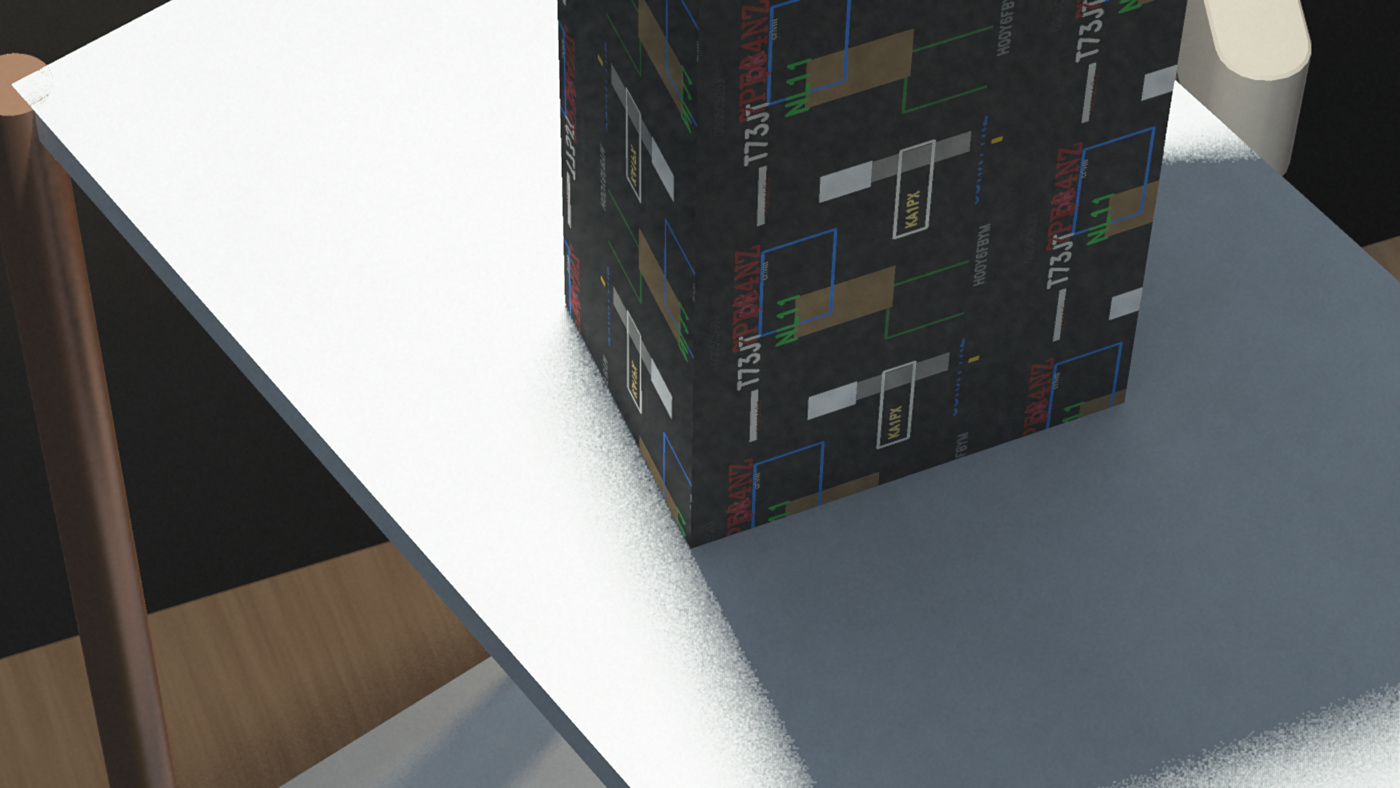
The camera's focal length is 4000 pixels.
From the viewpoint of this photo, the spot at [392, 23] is 79.4 centimetres away.
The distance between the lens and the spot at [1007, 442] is 73.3 centimetres.
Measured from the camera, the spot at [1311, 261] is 75.9 centimetres away.
